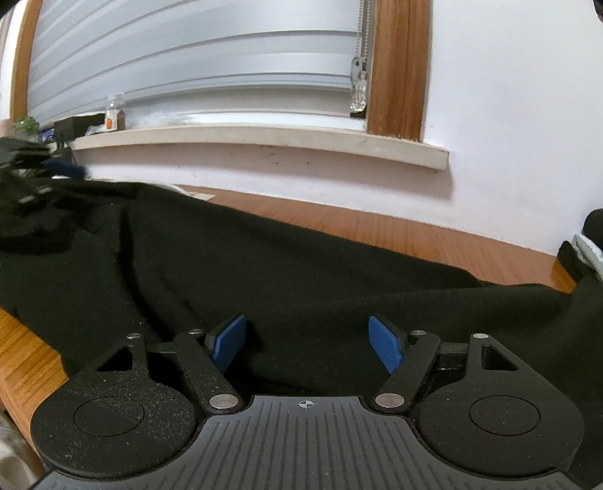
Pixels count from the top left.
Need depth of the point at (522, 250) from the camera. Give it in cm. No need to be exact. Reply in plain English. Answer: The point at (522, 250) lies at roughly 34 cm from the camera.
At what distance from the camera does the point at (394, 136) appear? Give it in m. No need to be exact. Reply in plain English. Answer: Relative to the camera, the point at (394, 136) sits at a depth of 0.34 m.
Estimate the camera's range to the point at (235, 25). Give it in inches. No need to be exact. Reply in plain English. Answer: Looking through the camera, the point at (235, 25) is about 15 in away.
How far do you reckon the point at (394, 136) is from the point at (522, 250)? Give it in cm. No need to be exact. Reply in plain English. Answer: The straight-line distance between the point at (394, 136) and the point at (522, 250) is 25 cm.
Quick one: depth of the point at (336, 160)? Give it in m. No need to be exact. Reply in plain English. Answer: Seen from the camera, the point at (336, 160) lies at a depth of 0.39 m.
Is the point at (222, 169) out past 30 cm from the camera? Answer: Yes.
